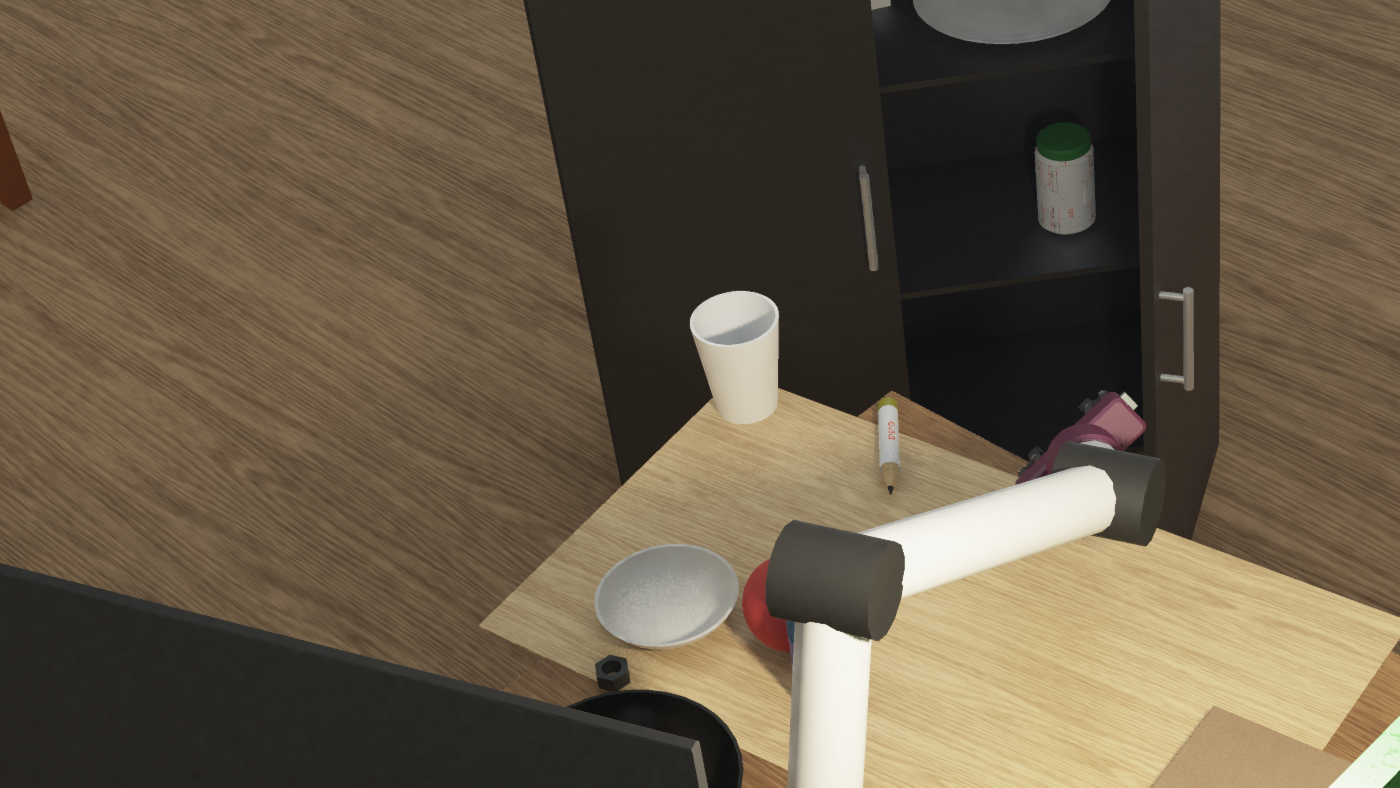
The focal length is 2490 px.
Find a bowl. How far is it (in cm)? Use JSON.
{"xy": [666, 596], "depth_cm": 205.7}
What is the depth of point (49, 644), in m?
1.414
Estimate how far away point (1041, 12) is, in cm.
288.9
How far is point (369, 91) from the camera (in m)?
4.111
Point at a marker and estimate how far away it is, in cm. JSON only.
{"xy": [889, 440], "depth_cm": 215.0}
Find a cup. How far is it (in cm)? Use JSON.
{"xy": [739, 353], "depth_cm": 215.3}
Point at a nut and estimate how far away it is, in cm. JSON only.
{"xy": [611, 667], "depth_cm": 200.0}
